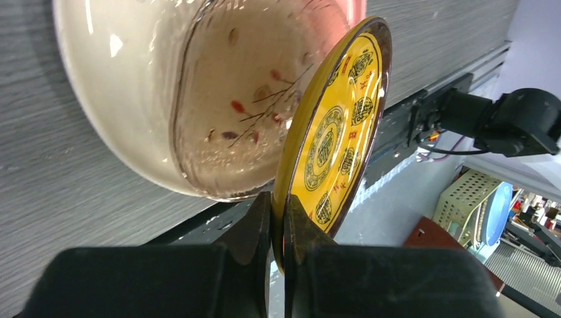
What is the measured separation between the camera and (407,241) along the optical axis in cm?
69.6

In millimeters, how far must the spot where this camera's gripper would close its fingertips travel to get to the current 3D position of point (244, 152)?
73

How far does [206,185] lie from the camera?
19.6 centimetres

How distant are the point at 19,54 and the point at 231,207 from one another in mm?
163

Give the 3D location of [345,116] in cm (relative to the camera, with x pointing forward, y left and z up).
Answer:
(18.9, -4.3, 2.9)

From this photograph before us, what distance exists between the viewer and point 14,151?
0.128 m

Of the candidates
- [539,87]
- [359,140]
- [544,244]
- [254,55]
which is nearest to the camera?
[254,55]

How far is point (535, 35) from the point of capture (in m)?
0.582

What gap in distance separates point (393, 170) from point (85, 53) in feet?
1.390

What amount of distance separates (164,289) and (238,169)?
187mm

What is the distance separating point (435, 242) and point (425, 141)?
31.0 centimetres

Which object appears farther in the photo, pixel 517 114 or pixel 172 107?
pixel 517 114

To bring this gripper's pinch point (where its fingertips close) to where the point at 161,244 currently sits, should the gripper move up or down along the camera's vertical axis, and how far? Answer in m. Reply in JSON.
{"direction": "down", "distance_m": 0.043}

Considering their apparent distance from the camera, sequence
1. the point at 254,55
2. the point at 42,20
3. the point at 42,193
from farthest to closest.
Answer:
the point at 254,55 → the point at 42,193 → the point at 42,20

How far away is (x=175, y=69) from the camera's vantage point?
0.518 ft

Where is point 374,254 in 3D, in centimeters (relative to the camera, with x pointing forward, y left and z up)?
(3.4, -1.1, -1.1)

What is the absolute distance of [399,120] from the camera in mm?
392

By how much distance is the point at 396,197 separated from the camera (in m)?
0.514

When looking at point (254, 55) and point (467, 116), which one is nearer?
point (254, 55)

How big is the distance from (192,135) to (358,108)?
11.2cm

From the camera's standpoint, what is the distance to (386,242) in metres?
0.587

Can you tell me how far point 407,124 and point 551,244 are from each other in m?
1.148

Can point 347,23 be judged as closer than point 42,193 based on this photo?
No

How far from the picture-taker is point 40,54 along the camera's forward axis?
0.121 meters

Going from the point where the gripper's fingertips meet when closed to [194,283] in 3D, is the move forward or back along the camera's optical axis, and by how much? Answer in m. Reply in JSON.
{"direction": "back", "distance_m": 0.115}

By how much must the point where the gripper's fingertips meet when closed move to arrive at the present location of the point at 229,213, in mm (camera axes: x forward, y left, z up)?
(94, 40, -27)

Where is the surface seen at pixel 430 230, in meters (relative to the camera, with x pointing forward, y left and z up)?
(0.681, -0.360, -0.171)
